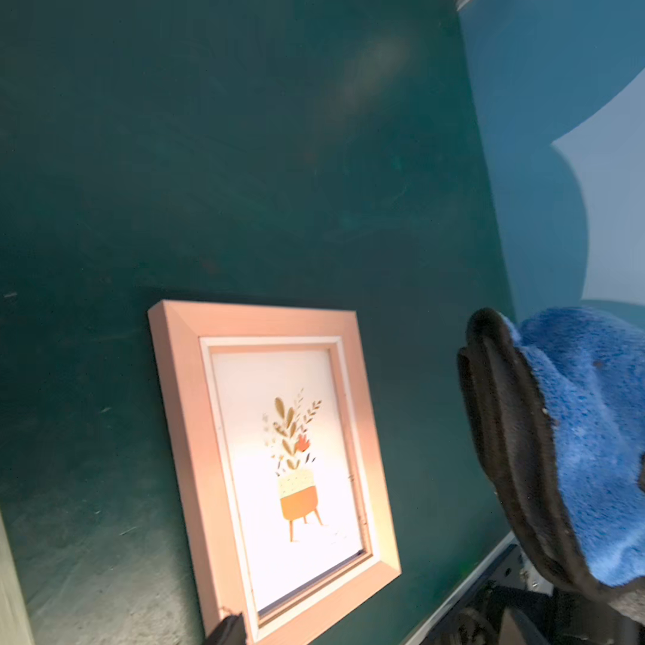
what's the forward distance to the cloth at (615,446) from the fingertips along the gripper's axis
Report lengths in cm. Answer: Roughly 8.0 cm.
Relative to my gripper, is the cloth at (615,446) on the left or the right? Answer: Right, as far as I can tell.
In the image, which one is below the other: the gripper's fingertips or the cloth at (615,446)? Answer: The gripper's fingertips appear below the cloth at (615,446) in the image.
